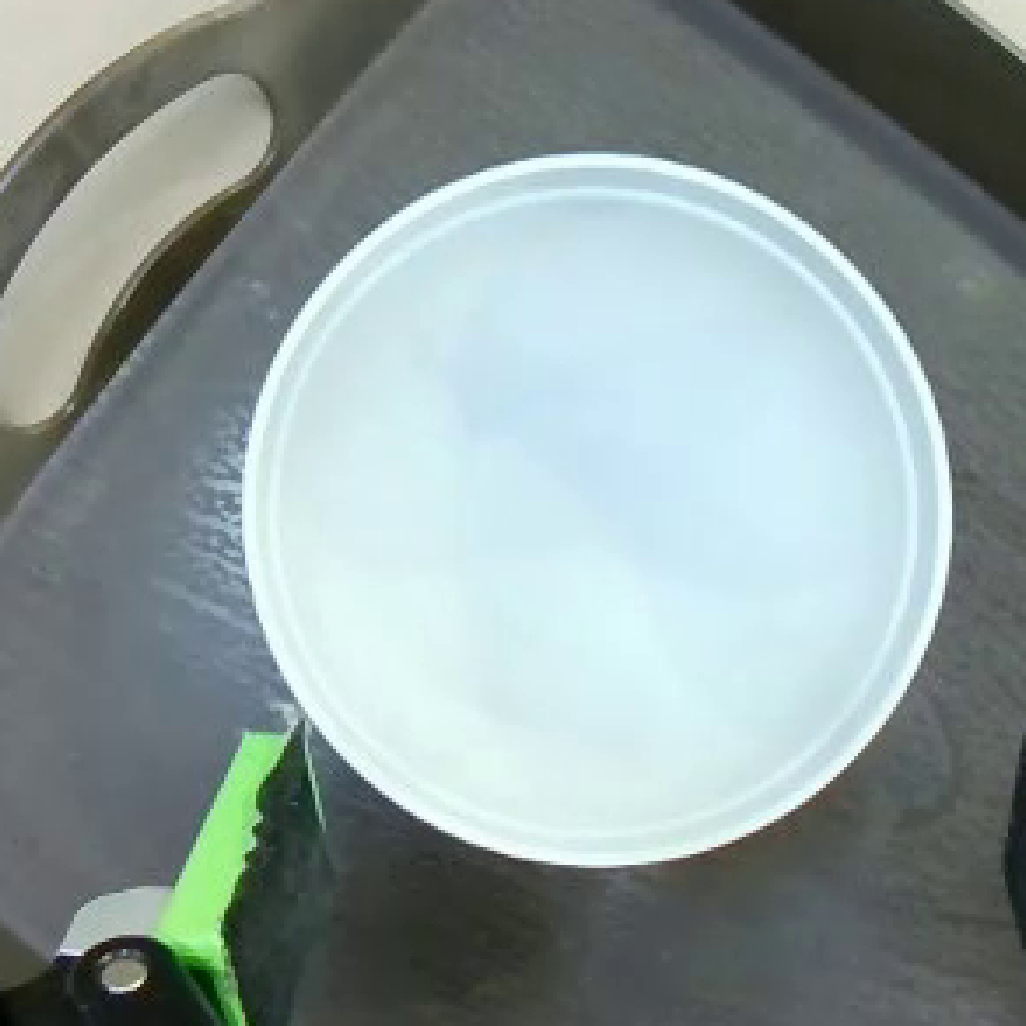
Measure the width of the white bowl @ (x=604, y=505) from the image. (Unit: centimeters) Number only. 11.4
